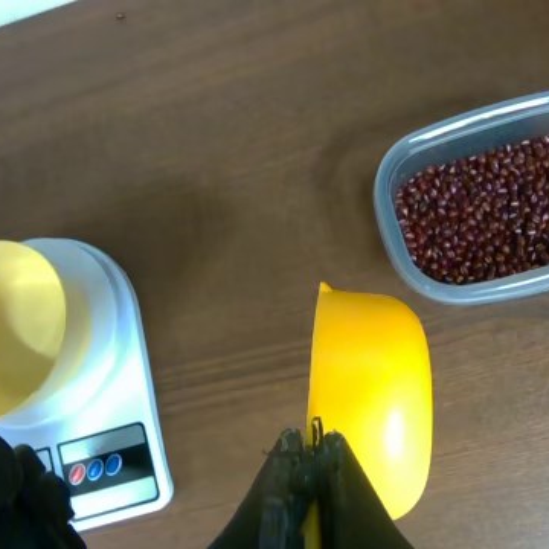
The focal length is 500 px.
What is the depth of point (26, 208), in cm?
44.0
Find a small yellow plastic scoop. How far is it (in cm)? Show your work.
Location: (371, 397)
Opposite edges: (308, 398), (432, 405)
Span in pixels = sqrt((432 - 308)^2 + (405 - 398)^2) = 124 px
True span: about 2.8 cm
Distance from the camera = focal length * true span / span in pixels = 500 * 2.8 / 124 = 11.3 cm
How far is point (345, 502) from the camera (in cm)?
6.5
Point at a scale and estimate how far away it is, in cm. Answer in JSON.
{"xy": [86, 420], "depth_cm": 35.7}
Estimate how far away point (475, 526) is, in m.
0.33
